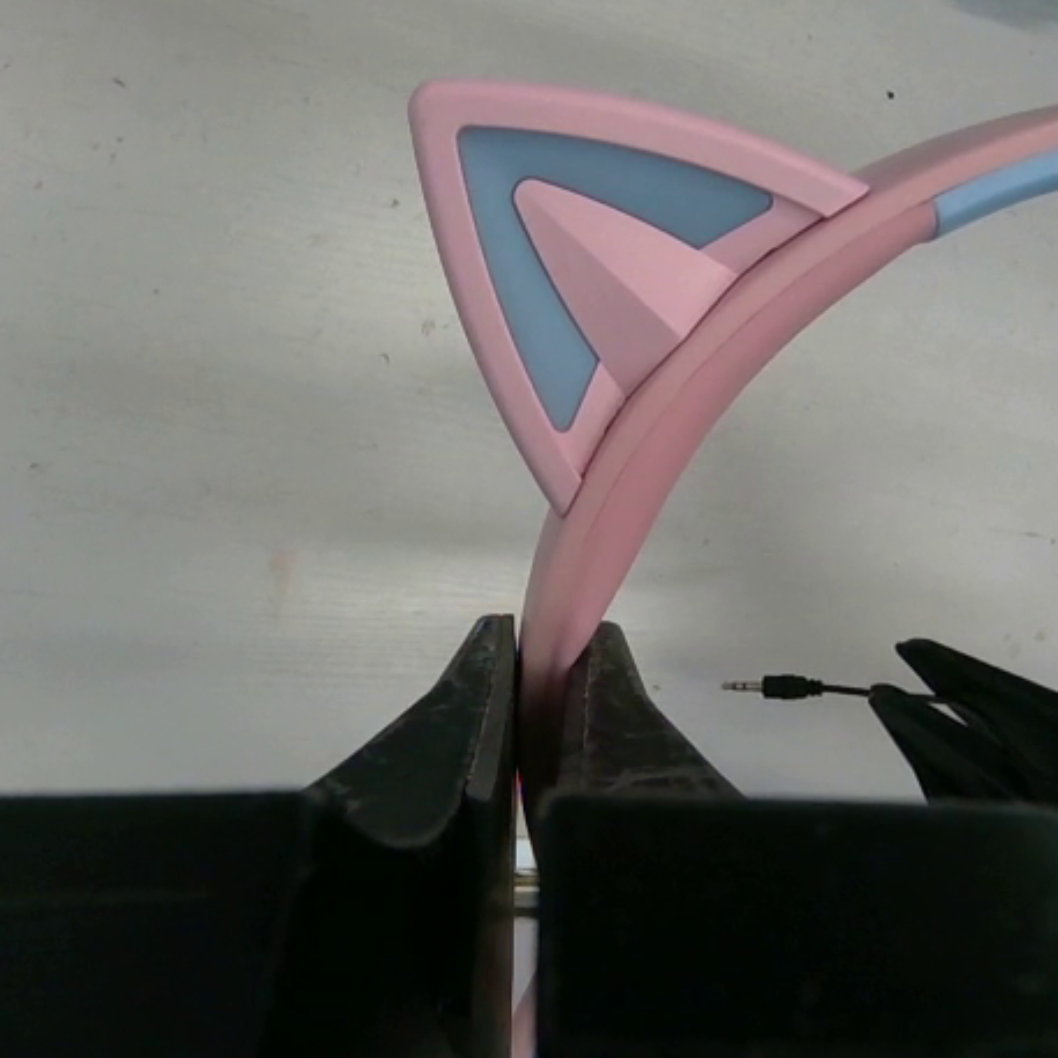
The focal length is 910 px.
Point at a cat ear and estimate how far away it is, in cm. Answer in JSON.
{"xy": [598, 221], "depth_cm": 10.3}
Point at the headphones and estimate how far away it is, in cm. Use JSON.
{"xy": [635, 248], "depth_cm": 10.4}
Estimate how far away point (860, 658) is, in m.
0.42
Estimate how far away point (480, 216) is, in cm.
10.3
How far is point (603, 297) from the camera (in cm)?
10.6
